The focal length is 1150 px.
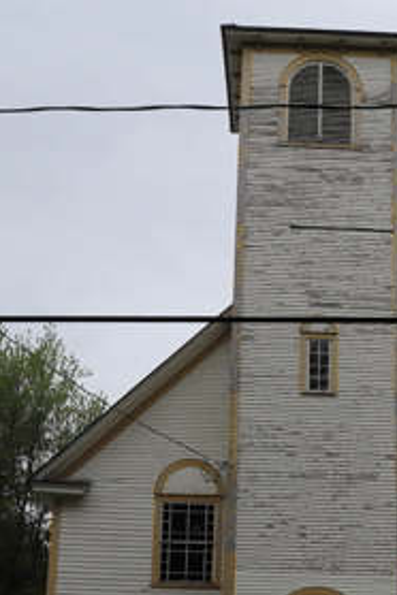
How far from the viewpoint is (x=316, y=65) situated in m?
20.8

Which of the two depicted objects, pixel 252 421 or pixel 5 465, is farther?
pixel 5 465

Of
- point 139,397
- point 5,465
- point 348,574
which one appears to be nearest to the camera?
point 348,574

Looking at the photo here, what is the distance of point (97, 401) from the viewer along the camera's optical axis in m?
53.5

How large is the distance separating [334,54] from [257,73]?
1.40 meters

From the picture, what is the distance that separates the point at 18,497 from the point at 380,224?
35.8m

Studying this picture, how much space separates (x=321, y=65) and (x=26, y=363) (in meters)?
34.9

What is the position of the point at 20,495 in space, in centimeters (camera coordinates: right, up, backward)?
(-800, -889, -5184)

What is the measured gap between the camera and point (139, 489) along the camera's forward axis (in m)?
20.3

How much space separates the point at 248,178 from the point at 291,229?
3.95ft

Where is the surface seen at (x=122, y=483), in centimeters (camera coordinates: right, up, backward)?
(-135, -328, -2037)

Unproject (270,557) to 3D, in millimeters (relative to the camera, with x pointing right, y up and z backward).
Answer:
(1094, -4022, -17572)

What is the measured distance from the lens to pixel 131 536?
2004cm

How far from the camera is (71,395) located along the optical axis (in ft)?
176

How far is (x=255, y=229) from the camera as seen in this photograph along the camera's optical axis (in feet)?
64.3

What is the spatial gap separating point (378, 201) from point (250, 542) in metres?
6.21

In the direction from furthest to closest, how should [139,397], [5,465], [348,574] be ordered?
[5,465], [139,397], [348,574]

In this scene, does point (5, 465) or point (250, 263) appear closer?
point (250, 263)

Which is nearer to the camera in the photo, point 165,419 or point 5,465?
point 165,419

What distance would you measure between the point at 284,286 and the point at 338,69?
14.2ft

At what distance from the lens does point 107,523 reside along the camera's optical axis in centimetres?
2014

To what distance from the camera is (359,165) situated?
65.5ft

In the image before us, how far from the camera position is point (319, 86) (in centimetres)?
2075
